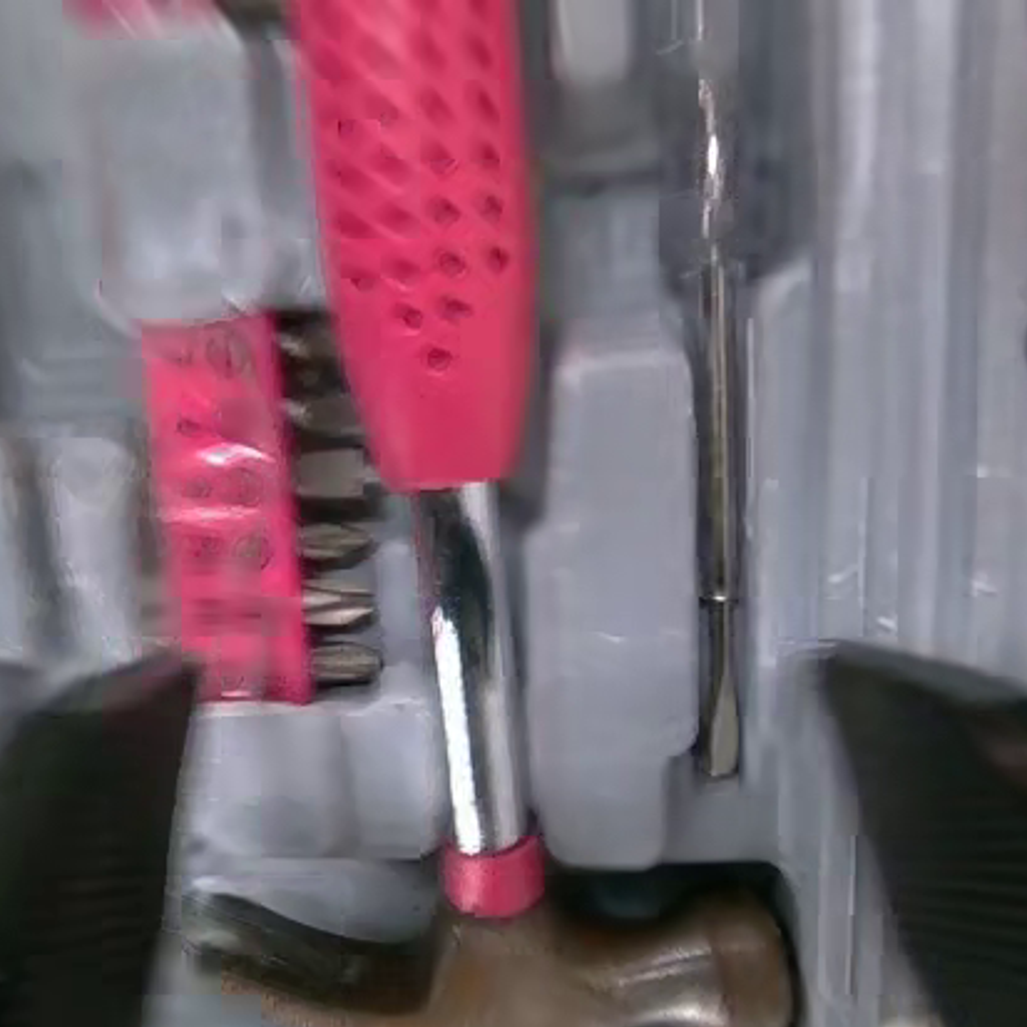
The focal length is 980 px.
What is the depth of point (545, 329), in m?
0.112
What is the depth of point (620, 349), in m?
0.109
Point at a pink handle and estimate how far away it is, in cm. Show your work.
Position in the image: (416, 123)
Edges: (325, 248), (533, 230)
Size in the image = √((533 − 325)² + (248 − 230)²) = 209 px
Actual size ≈ 2.2 cm
Distance = focal length × actual size / size in the image = 980 × 2.2 / 209 = 10.3 cm
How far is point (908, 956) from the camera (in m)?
0.085
